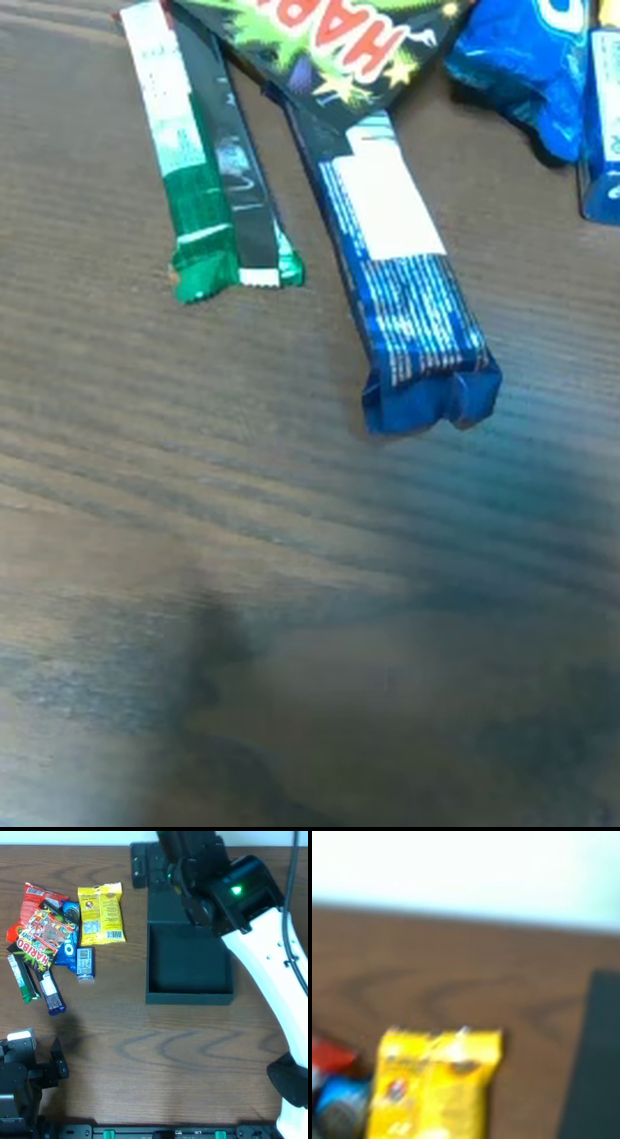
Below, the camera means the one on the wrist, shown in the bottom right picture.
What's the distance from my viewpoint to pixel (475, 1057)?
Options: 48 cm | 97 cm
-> 48 cm
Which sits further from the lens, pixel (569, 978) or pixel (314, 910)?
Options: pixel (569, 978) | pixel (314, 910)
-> pixel (314, 910)
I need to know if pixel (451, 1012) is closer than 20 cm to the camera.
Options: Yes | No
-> No
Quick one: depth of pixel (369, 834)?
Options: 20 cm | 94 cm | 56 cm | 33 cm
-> 56 cm
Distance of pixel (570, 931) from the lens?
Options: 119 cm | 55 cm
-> 55 cm
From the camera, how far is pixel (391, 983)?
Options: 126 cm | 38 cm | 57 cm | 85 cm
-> 57 cm
